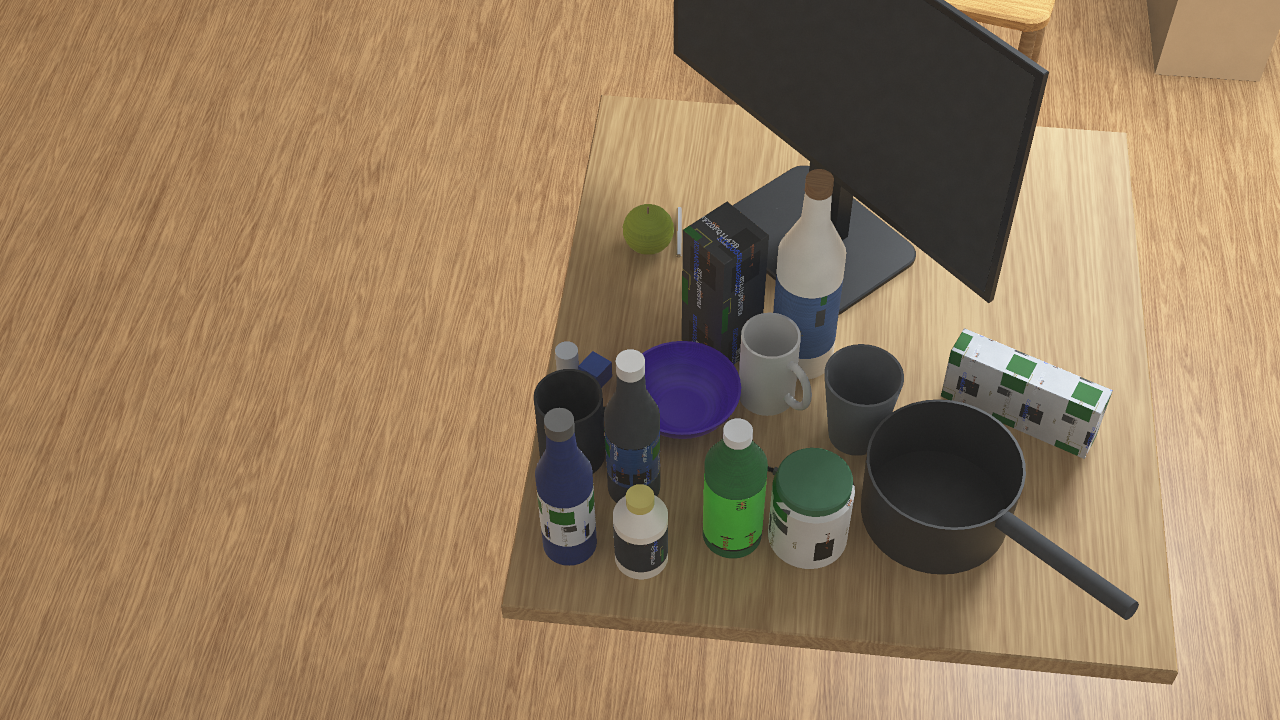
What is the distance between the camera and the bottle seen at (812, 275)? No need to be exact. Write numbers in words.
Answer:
one hundred seventy-nine centimetres
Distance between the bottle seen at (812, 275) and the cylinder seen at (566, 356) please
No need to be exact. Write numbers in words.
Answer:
thirty-two centimetres
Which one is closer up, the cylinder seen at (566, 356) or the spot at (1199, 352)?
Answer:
the cylinder seen at (566, 356)
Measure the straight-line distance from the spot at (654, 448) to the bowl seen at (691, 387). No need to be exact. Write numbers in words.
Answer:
nineteen centimetres
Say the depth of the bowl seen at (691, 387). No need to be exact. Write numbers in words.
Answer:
one hundred ninety-two centimetres
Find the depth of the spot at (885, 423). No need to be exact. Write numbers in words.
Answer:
one hundred seventy-eight centimetres
